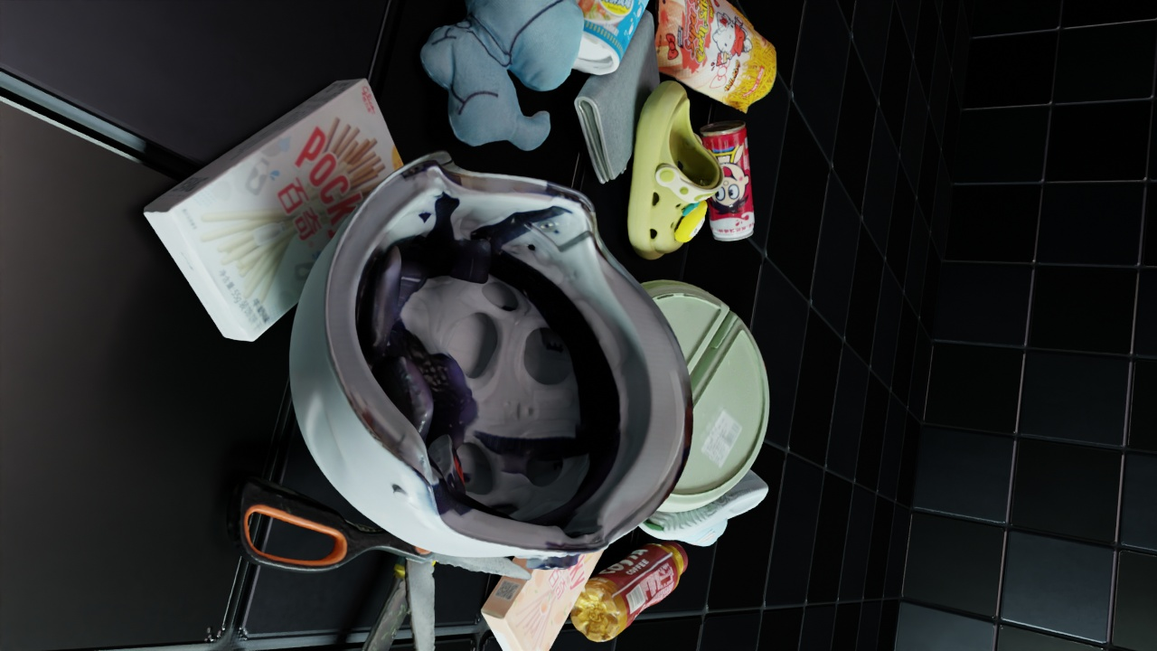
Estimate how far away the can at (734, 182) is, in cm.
98.2
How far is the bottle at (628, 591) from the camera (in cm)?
85.2
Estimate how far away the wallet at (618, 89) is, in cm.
76.6
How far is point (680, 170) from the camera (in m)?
0.762
